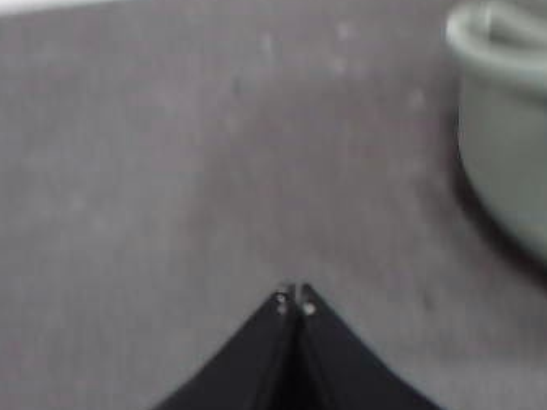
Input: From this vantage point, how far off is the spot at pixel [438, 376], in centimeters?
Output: 28.4
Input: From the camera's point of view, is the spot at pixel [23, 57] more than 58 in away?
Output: No
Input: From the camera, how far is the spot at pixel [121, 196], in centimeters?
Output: 42.2
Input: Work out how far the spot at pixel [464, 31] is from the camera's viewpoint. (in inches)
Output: 10.2
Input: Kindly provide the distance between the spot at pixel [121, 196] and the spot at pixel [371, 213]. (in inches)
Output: 5.6
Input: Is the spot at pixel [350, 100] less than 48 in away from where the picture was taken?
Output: Yes
